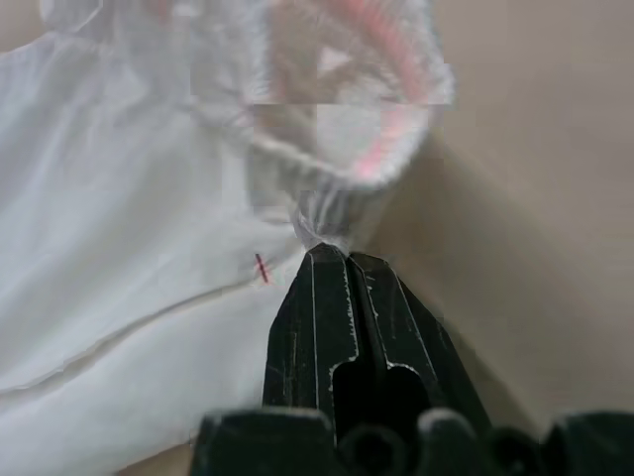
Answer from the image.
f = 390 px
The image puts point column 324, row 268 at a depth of 75 mm.
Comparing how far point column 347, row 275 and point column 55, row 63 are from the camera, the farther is point column 55, row 63.
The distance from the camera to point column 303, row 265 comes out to 77 mm.
